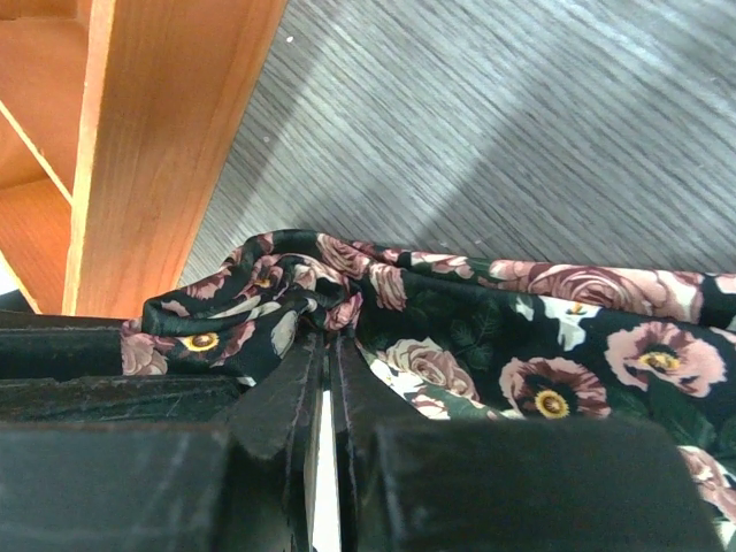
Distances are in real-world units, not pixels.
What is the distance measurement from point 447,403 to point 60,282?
0.567 feet

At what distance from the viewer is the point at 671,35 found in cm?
8.6

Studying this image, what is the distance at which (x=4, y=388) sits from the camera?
0.267ft

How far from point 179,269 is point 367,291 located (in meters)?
0.105

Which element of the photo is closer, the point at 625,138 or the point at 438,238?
the point at 625,138

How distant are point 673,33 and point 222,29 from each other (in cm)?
9.4

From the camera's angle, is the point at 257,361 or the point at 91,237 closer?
the point at 257,361

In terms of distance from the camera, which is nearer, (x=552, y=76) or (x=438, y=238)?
(x=552, y=76)

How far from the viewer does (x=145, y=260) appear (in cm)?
17.7

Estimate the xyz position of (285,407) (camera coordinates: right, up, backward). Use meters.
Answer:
(-0.014, -0.023, -0.085)

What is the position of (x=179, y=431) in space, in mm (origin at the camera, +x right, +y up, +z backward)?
(-13, -10, -32)

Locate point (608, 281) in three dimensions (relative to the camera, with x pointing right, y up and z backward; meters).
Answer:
(0.047, -0.001, -0.100)

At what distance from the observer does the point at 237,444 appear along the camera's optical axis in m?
0.037

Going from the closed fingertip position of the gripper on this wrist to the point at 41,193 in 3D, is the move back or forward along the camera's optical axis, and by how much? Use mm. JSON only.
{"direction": "forward", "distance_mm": 74}

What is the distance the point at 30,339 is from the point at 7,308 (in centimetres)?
20.2

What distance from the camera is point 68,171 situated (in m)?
0.139

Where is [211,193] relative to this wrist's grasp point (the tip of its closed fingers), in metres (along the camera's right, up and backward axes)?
(-0.043, 0.049, -0.026)

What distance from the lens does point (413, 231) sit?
0.428 feet

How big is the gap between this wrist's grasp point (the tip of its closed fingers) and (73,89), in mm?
118

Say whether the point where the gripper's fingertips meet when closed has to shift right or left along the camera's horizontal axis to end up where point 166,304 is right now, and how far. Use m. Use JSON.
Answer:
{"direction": "left", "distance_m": 0.034}

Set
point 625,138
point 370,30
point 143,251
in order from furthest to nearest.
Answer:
point 143,251, point 370,30, point 625,138

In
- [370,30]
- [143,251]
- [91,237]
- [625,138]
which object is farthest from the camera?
[143,251]

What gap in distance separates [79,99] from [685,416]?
185 mm

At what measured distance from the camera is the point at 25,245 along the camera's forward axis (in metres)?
0.206

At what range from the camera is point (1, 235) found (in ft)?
0.666

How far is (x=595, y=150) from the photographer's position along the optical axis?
0.099m

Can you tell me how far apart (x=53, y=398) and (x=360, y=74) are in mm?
98
